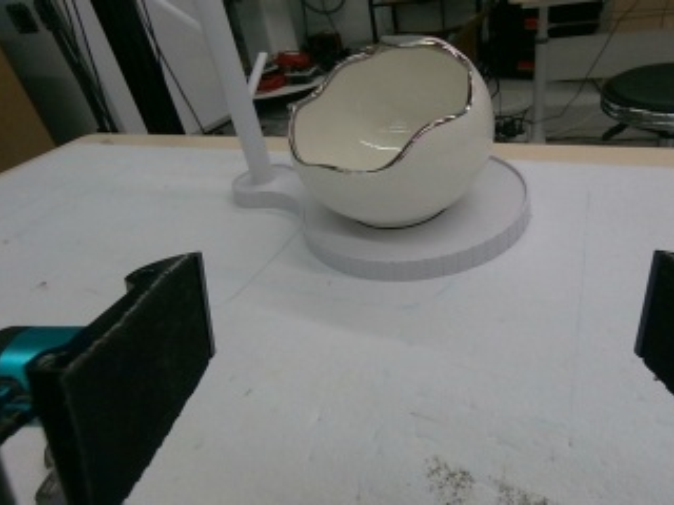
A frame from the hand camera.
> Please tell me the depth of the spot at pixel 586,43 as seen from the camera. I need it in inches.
~75.2 inches
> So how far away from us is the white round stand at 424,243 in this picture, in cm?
~29.1 centimeters
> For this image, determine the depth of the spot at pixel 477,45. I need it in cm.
~254.7 centimeters
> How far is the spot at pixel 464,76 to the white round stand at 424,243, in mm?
~107 millimeters
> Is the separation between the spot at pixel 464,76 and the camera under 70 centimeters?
Yes
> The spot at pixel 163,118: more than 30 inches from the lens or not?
Yes
